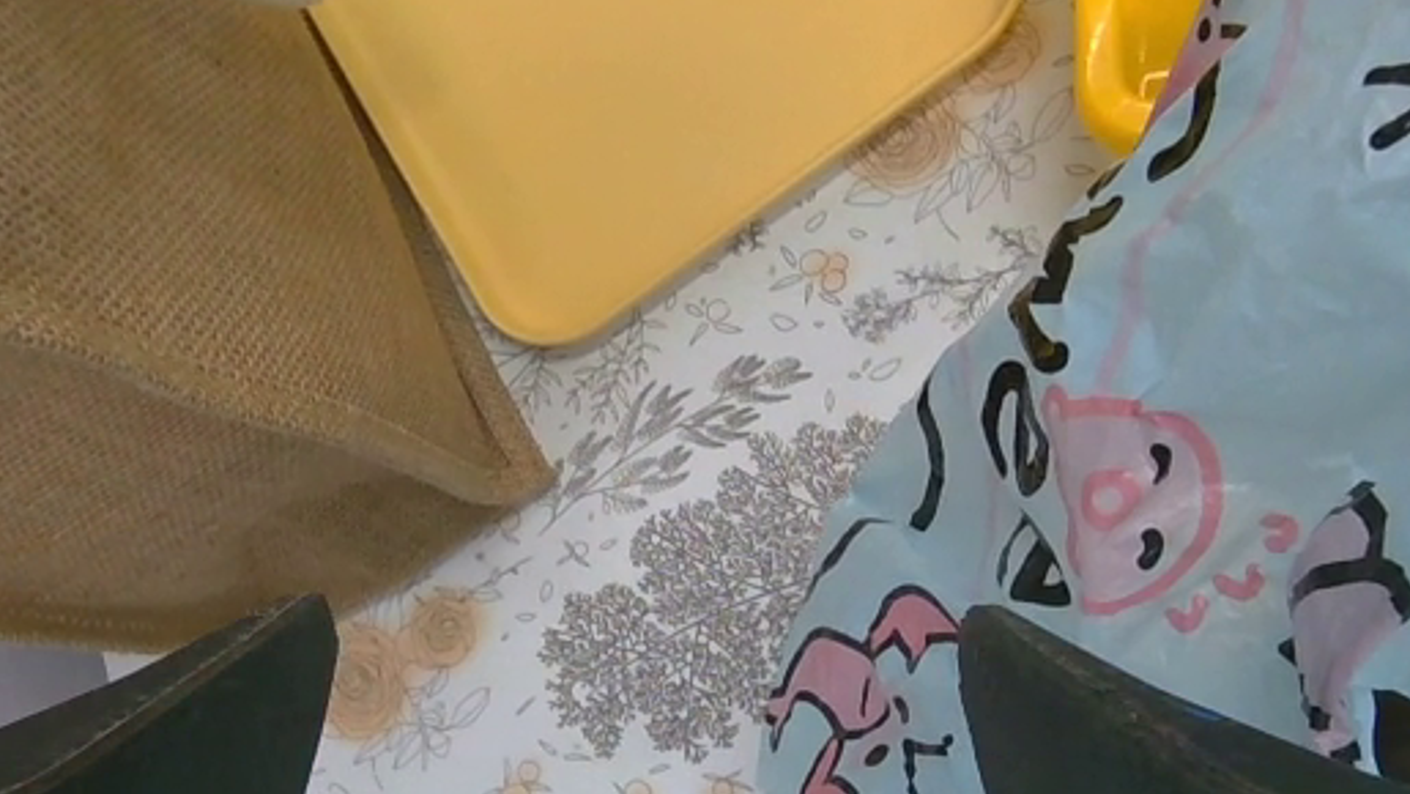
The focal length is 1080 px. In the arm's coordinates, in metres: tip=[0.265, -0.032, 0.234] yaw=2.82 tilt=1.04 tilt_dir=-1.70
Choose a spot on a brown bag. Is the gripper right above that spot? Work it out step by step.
Brown bag: pixel (146, 370)
Where the gripper would land: (847, 634)
Offset right in the image ~ -0.116 m
Offset up in the image ~ 0.052 m
Image right, in the arm's axes = (cos(yaw), sin(yaw)) = (cos(2.82), sin(2.82)) = (-0.949, 0.316)
Image up, in the arm's axes = (-sin(yaw), cos(yaw)) = (-0.316, -0.949)
Move = offset right * image right + offset up * image up = -0.116 * (-0.949, 0.316) + 0.052 * (-0.316, -0.949) = (0.094, -0.086) m
New position = tip + move = (0.265, -0.032) + (0.094, -0.086) = (0.359, -0.118) m
Length of the move = sqrt(0.094**2 + (-0.086)**2) = 0.127 m
Lined up (within 0.02 m)? 0.127 >= 0.02, so no
